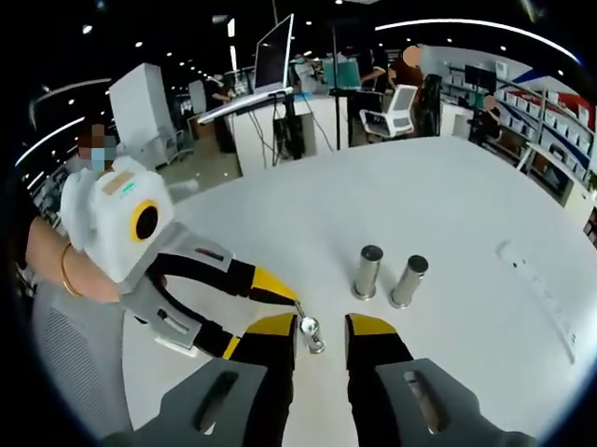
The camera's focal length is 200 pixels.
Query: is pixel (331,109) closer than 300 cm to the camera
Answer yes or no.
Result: Yes.
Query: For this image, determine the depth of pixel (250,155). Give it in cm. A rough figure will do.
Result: Somewhere near 175 cm.
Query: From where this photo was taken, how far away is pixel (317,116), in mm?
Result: That's 1761 mm.
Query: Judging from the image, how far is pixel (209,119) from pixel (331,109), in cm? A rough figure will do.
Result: About 168 cm.
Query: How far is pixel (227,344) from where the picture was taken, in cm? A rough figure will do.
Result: Somewhere near 10 cm.
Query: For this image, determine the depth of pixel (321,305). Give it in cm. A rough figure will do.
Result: The camera is 19 cm from pixel (321,305).
